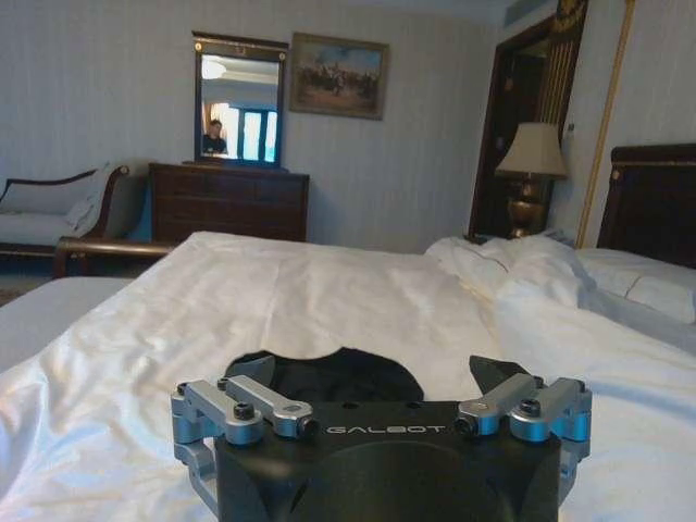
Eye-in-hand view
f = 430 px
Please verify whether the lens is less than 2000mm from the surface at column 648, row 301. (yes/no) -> Yes
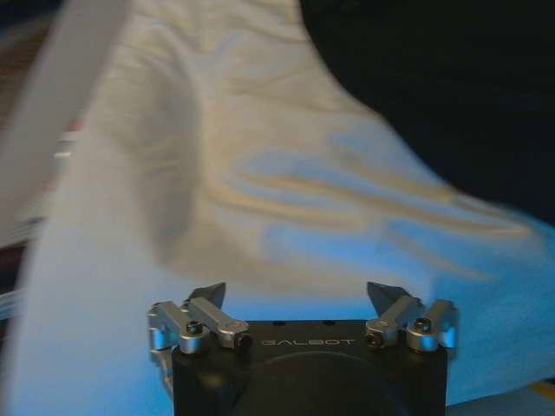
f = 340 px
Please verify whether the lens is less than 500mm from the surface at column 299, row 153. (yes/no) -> Yes
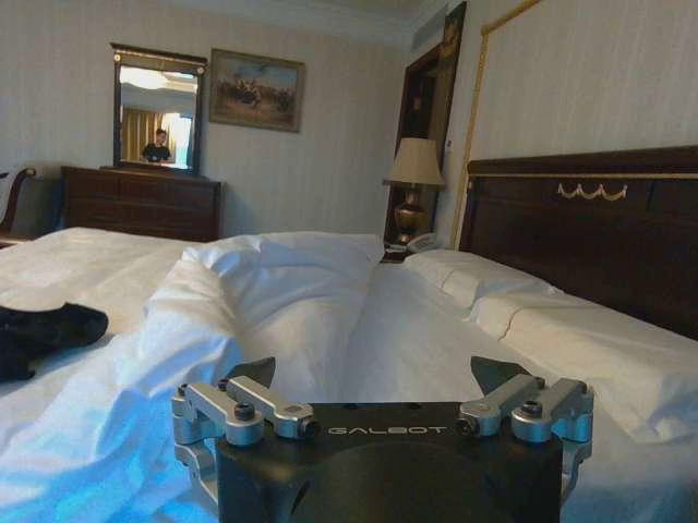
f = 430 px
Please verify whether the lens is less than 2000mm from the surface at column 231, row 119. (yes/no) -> No
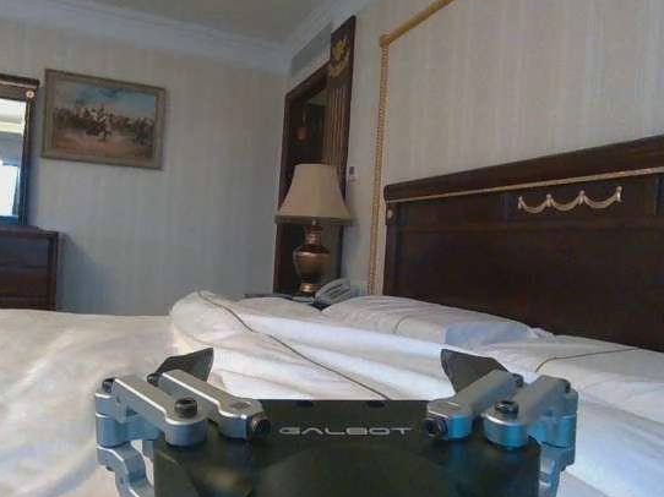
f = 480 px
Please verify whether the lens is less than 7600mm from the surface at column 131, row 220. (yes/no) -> Yes
